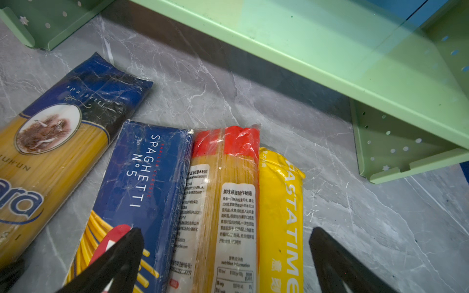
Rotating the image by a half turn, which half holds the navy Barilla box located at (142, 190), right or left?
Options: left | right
right
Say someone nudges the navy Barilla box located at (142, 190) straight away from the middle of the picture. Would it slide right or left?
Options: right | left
left
